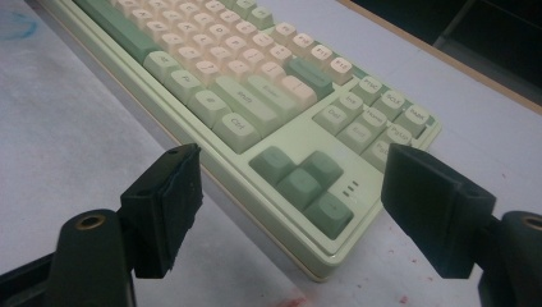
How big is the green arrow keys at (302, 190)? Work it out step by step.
Actual size ≈ 1.6 cm
Endpoints: (288, 176), (311, 199)
Apparent size = √((311 − 288)² + (199 − 176)²) = 33 px
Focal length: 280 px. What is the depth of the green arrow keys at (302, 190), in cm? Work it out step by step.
Distance = focal length × actual size / apparent size = 280 × 1.6 / 33 = 13.6 cm
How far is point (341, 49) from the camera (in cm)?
31.2
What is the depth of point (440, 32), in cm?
138.9
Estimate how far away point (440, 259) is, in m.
0.073
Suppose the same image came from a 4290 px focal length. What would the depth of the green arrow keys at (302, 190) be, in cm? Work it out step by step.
Distance = focal length × actual size / apparent size = 4290 × 1.6 / 33 = 208.0 cm
